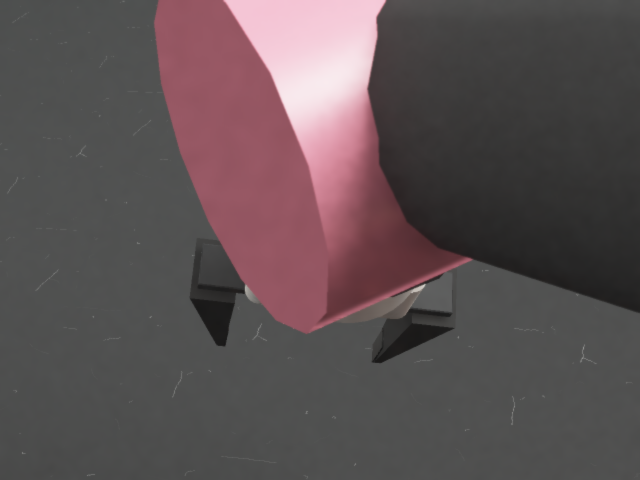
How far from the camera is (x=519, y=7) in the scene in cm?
23.8

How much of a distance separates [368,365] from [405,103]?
0.51 m

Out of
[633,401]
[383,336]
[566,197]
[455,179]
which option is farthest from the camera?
[633,401]

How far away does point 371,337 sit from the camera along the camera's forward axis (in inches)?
30.75

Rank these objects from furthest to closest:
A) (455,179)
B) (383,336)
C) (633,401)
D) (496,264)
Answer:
(633,401), (383,336), (496,264), (455,179)

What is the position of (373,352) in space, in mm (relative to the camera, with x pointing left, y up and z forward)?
(-28, -58, 588)

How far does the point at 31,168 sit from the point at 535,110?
837mm

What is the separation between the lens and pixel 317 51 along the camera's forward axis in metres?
0.28

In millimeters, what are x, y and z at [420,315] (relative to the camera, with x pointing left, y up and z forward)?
(-44, -33, 501)

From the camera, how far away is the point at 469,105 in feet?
0.80

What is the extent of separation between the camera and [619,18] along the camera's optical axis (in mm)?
209

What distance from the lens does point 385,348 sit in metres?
0.56

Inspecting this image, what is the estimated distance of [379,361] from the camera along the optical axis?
585mm

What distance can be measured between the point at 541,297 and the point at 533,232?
0.57m

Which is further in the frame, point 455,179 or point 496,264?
point 496,264

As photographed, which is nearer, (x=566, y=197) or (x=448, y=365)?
(x=566, y=197)

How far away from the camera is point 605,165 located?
20.8cm

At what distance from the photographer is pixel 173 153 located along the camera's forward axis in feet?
3.28

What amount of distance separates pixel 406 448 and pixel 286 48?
0.46m

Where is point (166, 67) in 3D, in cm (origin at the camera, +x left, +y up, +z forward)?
(4.8, 5.4, 35.2)

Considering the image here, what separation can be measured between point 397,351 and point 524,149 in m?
0.34
